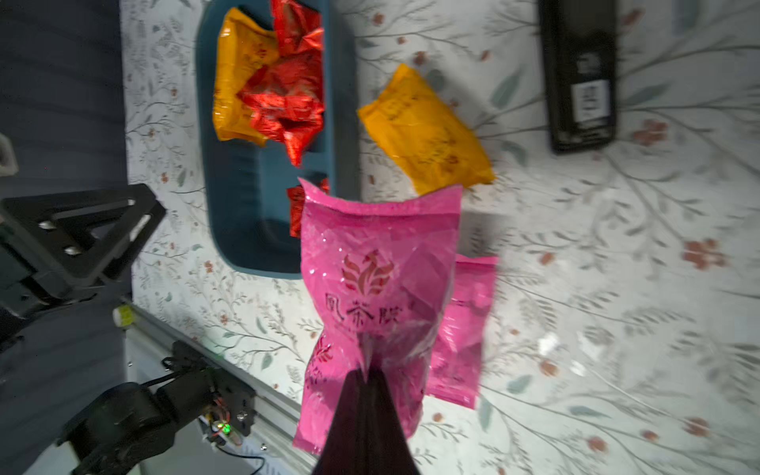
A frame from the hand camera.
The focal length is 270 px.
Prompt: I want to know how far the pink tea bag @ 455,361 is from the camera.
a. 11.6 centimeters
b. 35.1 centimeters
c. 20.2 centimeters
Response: c

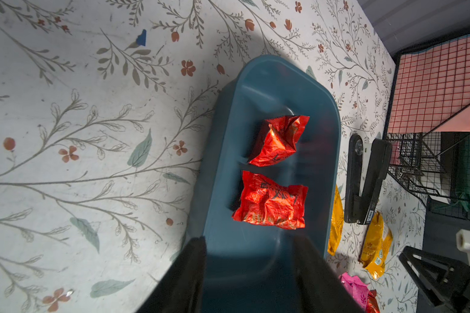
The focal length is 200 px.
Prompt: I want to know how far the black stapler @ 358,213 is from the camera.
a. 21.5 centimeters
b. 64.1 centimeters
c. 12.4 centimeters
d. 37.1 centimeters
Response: d

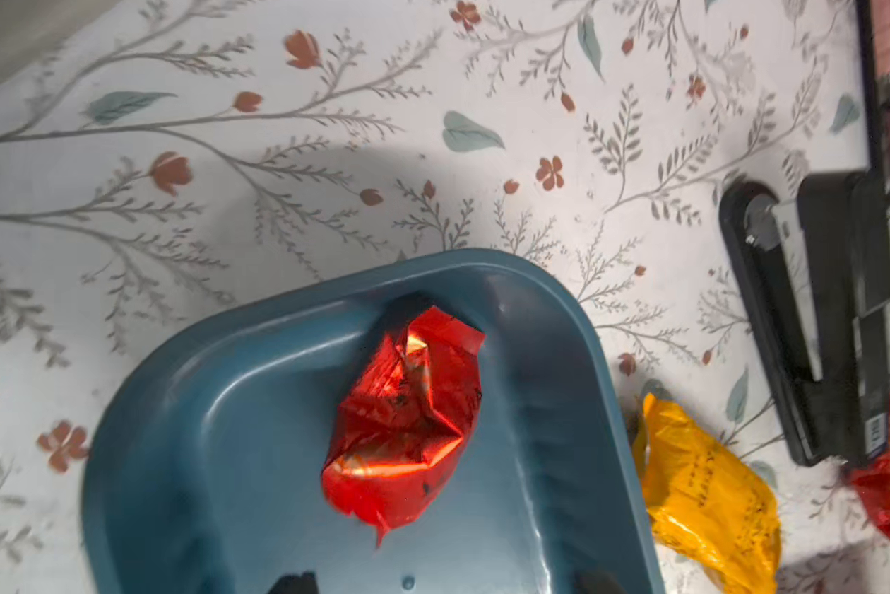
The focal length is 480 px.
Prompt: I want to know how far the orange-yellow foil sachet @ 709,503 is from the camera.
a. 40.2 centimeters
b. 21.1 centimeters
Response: b

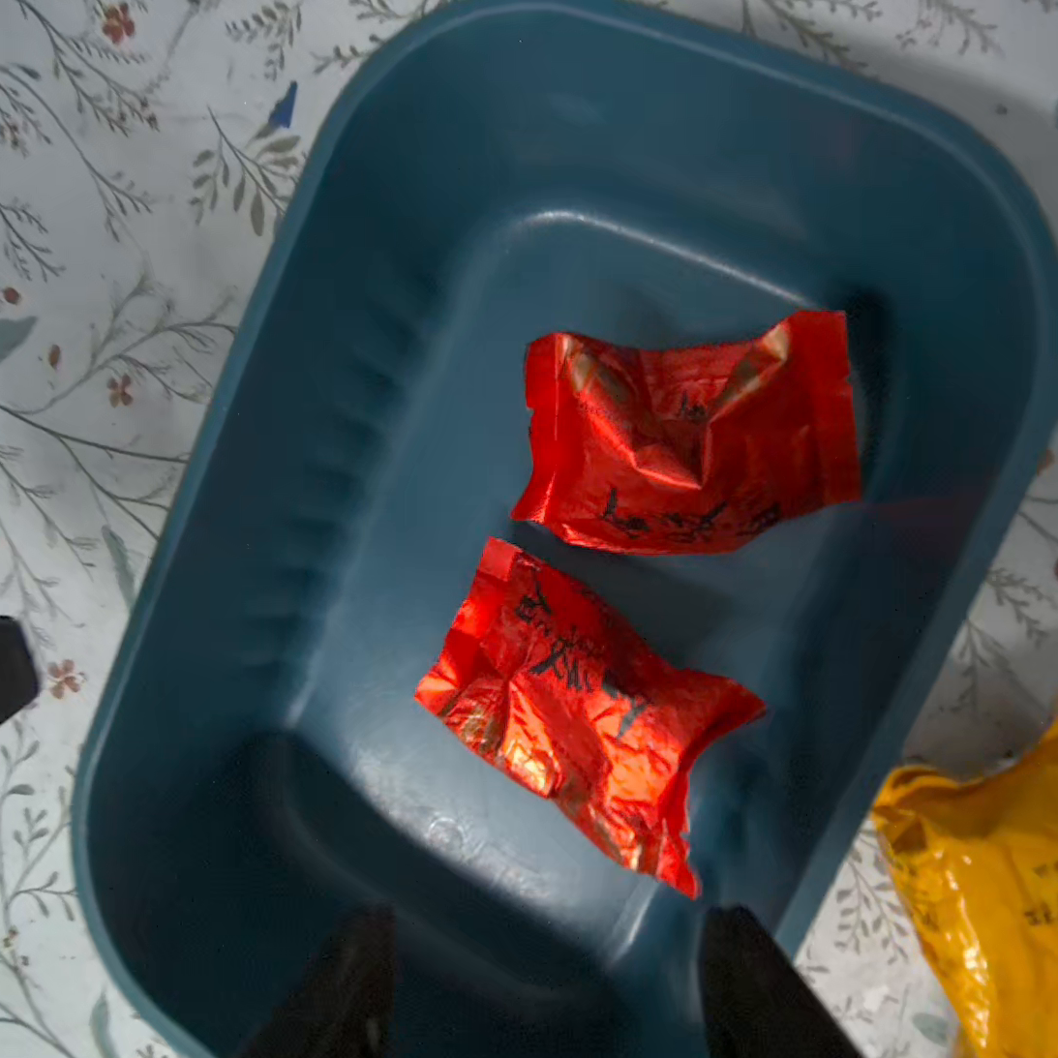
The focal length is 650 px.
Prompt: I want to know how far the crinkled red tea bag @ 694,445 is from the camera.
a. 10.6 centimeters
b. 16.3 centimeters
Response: b

